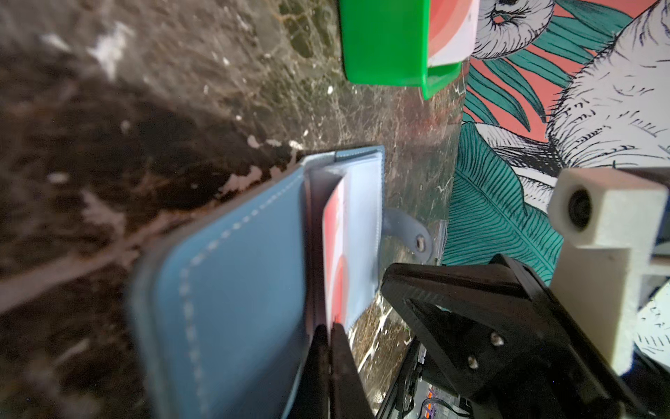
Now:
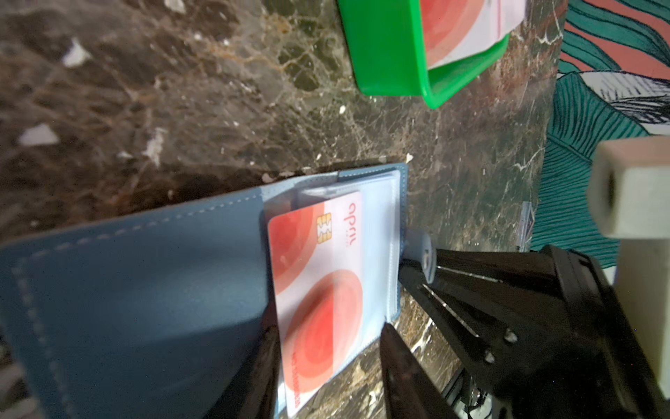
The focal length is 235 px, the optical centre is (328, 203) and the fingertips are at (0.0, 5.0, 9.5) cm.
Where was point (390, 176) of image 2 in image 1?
[374, 158]
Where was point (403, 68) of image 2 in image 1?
[402, 56]
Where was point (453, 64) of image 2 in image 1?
[434, 67]
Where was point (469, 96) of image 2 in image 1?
[416, 117]
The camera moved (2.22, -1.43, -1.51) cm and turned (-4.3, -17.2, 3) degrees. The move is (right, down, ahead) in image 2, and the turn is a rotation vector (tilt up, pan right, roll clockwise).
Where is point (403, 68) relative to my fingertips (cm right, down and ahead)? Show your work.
In image 1: (402, 56)
Lens distortion: small
Corrected for the turn = (402, 56) rotated by (4.3, 17.2, -3) degrees = (487, -3)
Disparity in x = 487 - 403 = 84 px
Pixels from centre = 487 - 328 = 159 px
Depth = (focal length * move right - pixels from centre * move ahead) / disparity = (235 * 2.22 - 159 * (-1.51)) / 84 = (521.7 - (-240.09)) / 84 = 761.79 / 84 = 9.1 cm
Right of the camera: about 2.9 cm
Down from the camera: about -4.9 cm
Offset = (right, down, depth) - fingertips = (2.9, -4.9, 9.1) - (0.0, 5.0, 9.5) = (2.9, -9.9, -0.4) cm
Between the fingers? no
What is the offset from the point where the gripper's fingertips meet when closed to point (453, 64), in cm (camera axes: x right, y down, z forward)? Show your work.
In image 1: (434, 67)
Lens distortion: small
Corrected for the turn = (434, 67) rotated by (4.3, 17.2, -3) degrees = (535, -1)
Disparity in x = 535 - 453 = 82 px
Pixels from centre = 535 - 328 = 207 px
Depth = (focal length * move right - pixels from centre * move ahead) / disparity = (235 * 2.22 - 207 * (-1.51)) / 82 = (521.7 - (-312.57)) / 82 = 834.27 / 82 = 10.2 cm
Right of the camera: about 5.4 cm
Down from the camera: about -5.7 cm
Offset = (right, down, depth) - fingertips = (5.4, -5.7, 10.2) - (0.0, 5.0, 9.5) = (5.4, -10.7, 0.7) cm
Between the fingers? no
